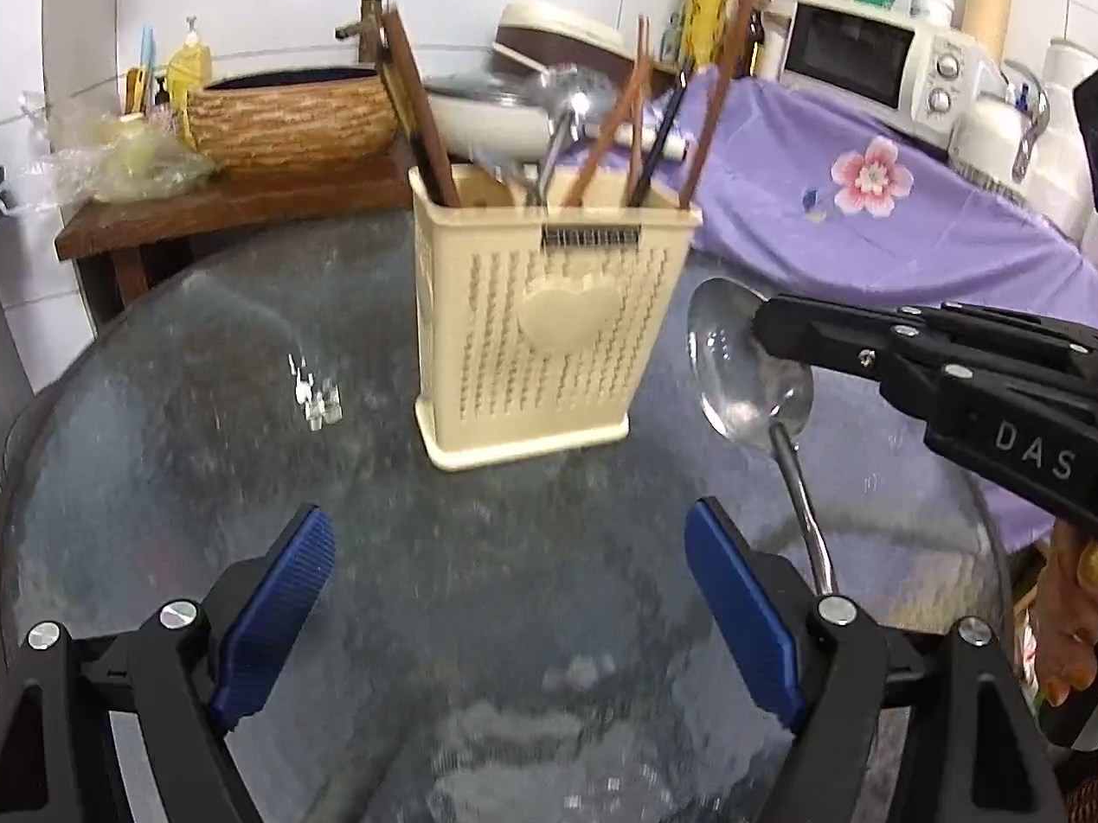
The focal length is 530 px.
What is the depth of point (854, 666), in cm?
5.7
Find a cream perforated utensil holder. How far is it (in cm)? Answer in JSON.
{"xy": [541, 311], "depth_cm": 26.2}
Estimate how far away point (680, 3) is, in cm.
118.1
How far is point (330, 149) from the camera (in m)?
0.705
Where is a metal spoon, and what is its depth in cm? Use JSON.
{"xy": [757, 397], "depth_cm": 14.8}
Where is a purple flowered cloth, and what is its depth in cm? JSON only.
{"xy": [815, 198], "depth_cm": 83.5}
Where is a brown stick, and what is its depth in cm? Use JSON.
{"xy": [618, 116], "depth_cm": 24.1}
